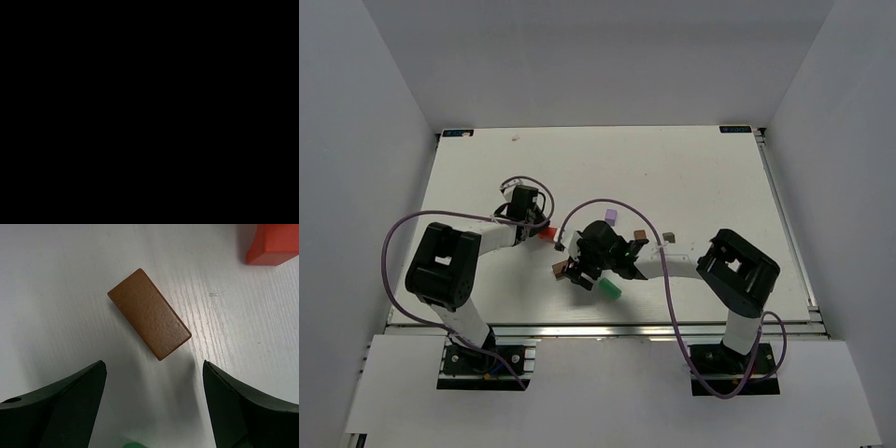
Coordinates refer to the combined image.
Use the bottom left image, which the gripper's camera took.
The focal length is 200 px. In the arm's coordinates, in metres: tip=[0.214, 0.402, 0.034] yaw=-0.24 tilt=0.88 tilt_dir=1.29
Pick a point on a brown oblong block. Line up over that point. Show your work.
Brown oblong block: pixel (149, 313)
Spot straight below the gripper: (153, 363)
Error right in the picture ≈ -0.003 m
Error up in the picture ≈ 0.037 m
Picture right, in the arm's axes = (cos(yaw), sin(yaw)) = (cos(-0.24), sin(-0.24)) = (0.971, -0.238)
Picture up, in the arm's axes = (-sin(yaw), cos(yaw)) = (0.238, 0.971)
Move = error right · picture right + error up · picture up = -0.003 · (0.971, -0.238) + 0.037 · (0.238, 0.971) = (0.006, 0.037) m
New position = tip + move = (0.214, 0.402) + (0.006, 0.037) = (0.220, 0.439) m
Distance to move = √(0.006² + 0.037²) = 0.037 m
Lined up before the move (within 0.02 m)? 0.037 ≥ 0.02, so no
